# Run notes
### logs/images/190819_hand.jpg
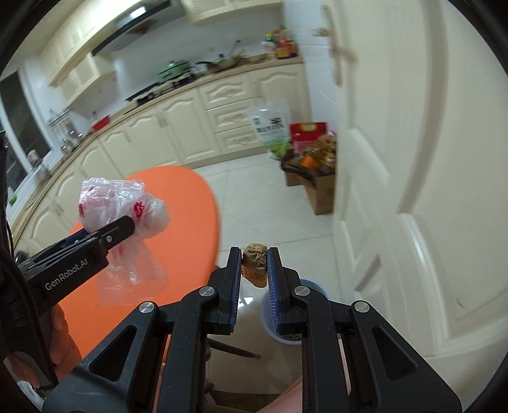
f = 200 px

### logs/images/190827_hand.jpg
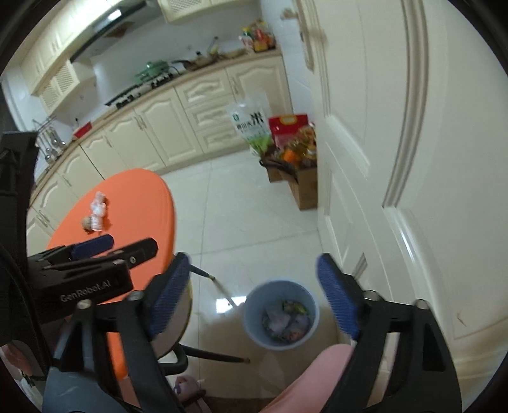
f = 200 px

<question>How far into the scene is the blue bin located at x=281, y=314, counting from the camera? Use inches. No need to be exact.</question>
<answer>approximately 28in</answer>
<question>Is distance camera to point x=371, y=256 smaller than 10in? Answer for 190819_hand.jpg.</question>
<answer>no</answer>
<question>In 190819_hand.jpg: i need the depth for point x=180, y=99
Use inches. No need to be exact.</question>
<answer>approximately 54in</answer>
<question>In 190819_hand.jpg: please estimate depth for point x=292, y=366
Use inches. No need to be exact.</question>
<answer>approximately 25in</answer>
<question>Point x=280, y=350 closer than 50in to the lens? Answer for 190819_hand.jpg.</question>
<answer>yes</answer>
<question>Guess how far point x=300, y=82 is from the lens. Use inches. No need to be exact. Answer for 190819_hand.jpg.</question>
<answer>approximately 50in</answer>
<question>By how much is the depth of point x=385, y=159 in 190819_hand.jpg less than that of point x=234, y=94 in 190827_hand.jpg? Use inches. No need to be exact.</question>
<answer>39in</answer>
